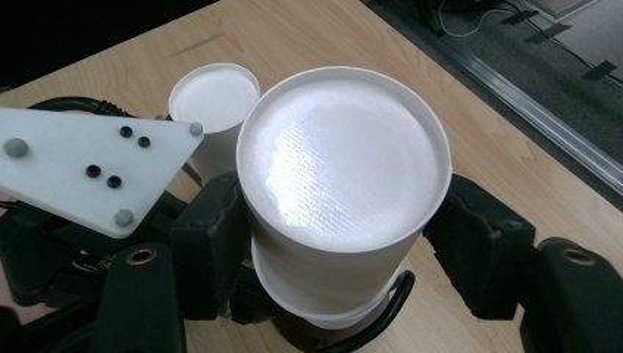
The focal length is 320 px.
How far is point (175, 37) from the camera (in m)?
0.466
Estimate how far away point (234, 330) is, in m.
0.275
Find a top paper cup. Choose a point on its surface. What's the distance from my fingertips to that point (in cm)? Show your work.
Where the fingertips would meet: pixel (336, 194), depth ≈ 11.2 cm
Top paper cup: pixel (346, 183), depth ≈ 8.2 cm
Forward = object depth - fingertip depth = 8.2 - 11.2 = -3.0 cm
Right of the fingertips ≈ 0.0 cm
Down from the fingertips ≈ -0.5 cm
Distance = √(forward² + right² + down²) = √((-3.0)² + 0.0² + (-0.5)²) = 3.0 cm
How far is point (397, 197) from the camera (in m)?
0.080
